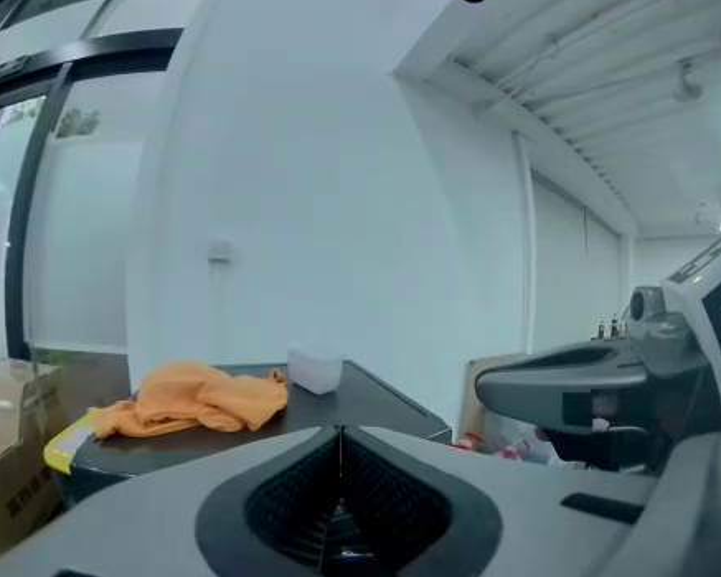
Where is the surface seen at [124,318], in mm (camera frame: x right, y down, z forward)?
(-1193, 142, 951)

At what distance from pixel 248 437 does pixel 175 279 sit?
80.6cm

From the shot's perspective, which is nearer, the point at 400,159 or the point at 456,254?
the point at 400,159

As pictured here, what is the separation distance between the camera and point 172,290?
0.835 metres

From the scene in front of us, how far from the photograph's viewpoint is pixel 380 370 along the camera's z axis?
3.900 ft

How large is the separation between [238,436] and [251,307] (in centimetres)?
70.4

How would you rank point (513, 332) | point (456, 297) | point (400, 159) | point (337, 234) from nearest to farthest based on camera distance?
point (337, 234), point (400, 159), point (456, 297), point (513, 332)

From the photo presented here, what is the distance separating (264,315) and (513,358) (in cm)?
162.7

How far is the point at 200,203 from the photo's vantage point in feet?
2.882

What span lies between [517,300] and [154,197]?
2.146m

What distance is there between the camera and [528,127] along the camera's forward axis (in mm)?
1699

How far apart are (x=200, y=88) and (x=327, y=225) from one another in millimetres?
910

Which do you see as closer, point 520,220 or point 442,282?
point 442,282

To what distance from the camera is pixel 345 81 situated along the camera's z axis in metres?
1.126

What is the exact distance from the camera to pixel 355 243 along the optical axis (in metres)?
1.137

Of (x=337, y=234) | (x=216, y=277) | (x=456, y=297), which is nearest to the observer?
(x=216, y=277)

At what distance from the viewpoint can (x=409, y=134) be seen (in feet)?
4.179

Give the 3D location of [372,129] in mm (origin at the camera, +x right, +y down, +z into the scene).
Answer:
(69, -824, 1179)

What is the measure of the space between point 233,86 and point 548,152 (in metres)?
2.520

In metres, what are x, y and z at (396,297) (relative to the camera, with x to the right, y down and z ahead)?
(0.178, 0.044, 1.219)

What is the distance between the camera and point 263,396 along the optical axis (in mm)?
400

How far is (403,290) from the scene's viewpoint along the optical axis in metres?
1.235

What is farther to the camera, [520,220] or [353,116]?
[520,220]
